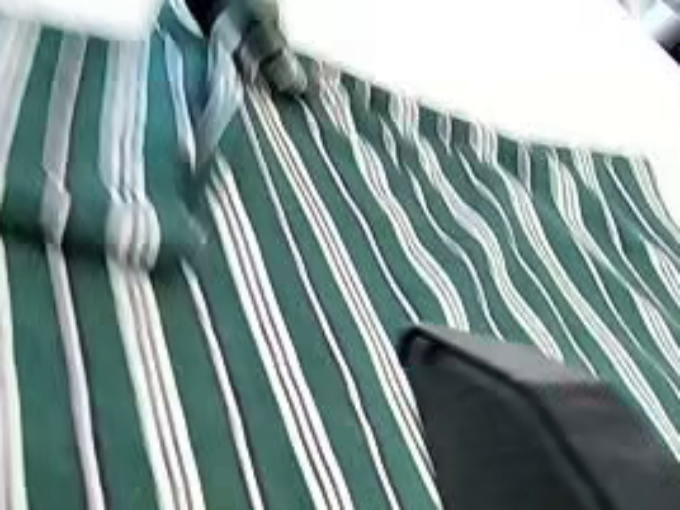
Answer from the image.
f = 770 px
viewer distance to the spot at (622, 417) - 7.6 centimetres
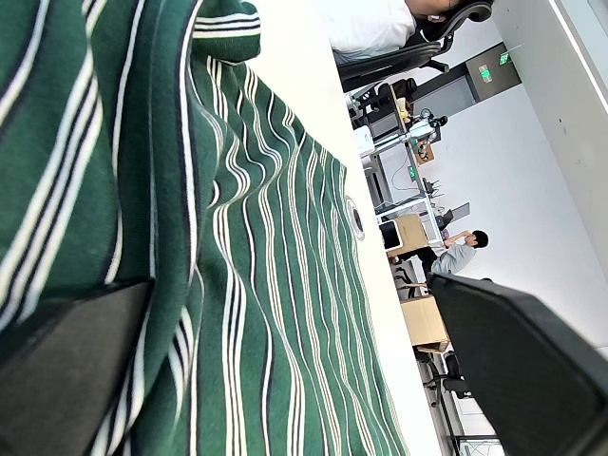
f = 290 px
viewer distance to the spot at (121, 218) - 8.4 centimetres
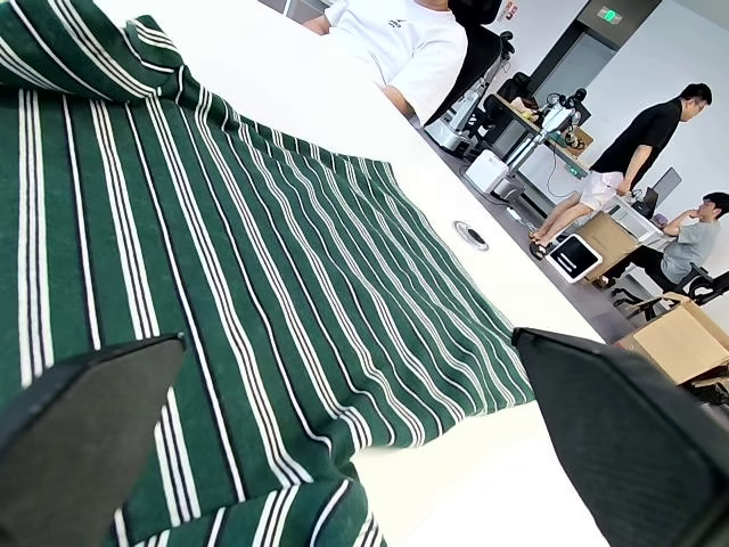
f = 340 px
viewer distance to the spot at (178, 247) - 19.5 centimetres
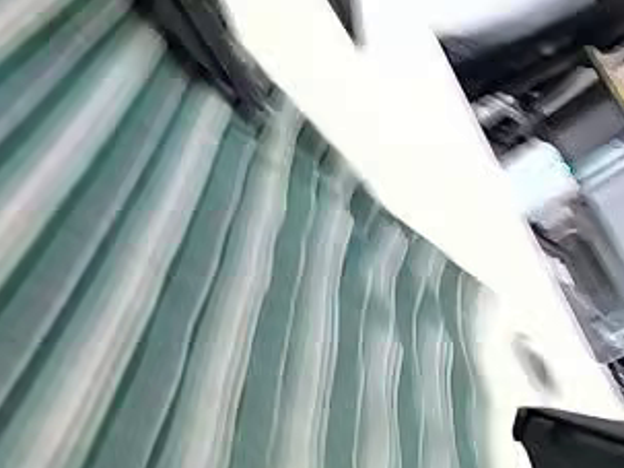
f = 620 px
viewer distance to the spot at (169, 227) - 20.4 centimetres
